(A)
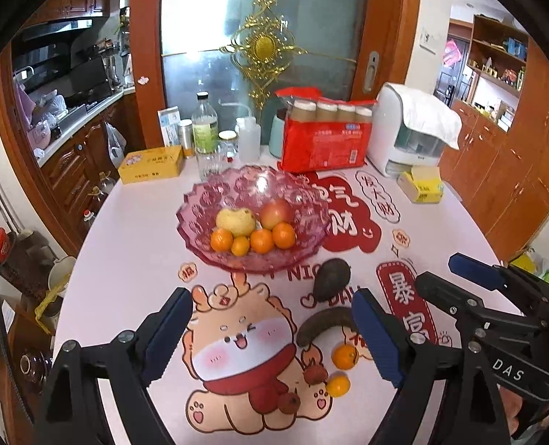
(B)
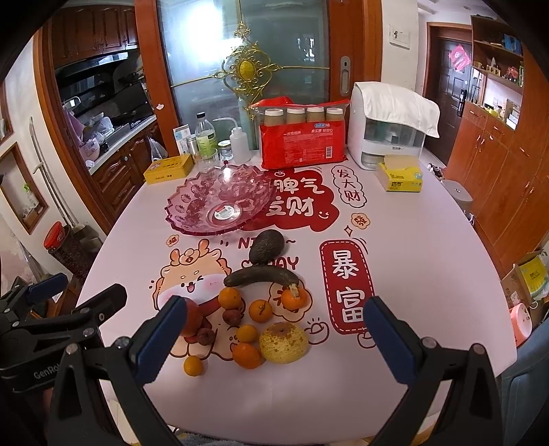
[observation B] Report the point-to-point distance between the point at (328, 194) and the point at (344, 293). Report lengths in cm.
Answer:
29.8 cm.
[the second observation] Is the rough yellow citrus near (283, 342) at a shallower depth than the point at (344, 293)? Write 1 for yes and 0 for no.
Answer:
1
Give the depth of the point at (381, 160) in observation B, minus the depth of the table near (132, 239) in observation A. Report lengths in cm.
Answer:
18.1 cm.
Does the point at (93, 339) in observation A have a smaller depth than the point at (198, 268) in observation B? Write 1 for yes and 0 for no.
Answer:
1
